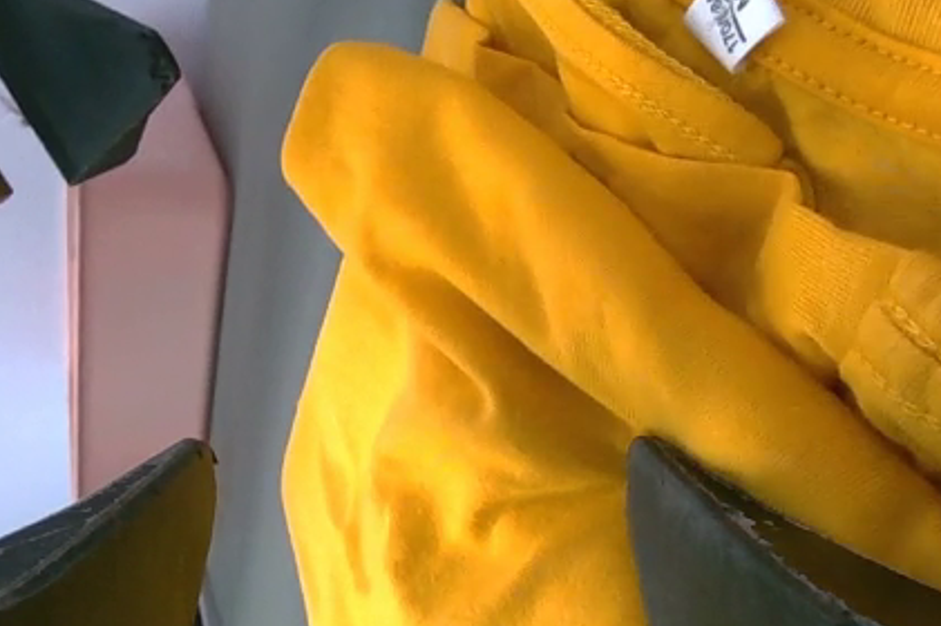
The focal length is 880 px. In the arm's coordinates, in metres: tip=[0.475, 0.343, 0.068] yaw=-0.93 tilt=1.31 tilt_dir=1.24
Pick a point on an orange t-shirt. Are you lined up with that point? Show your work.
Orange t-shirt: pixel (555, 486)
Spot straight below the gripper: (488, 452)
Error right in the image: about 0.009 m
Error up in the image: about -0.006 m
Image right, in the arm's axes = (cos(yaw), sin(yaw)) = (cos(-0.93), sin(-0.93)) = (0.598, -0.802)
Image up, in the arm's axes = (-sin(yaw), cos(yaw)) = (0.802, 0.598)
Move = error right * image right + error up * image up = 0.009 * (0.598, -0.802) + (-0.006) * (0.802, 0.598) = (0.001, -0.011) m
New position = tip + move = (0.475, 0.343) + (0.001, -0.011) = (0.476, 0.332) m
Distance to move = sqrt(0.001^2 + (-0.011)^2) = 0.011 m
Lined up (within 0.02 m)? 0.011 < 0.02, so yes
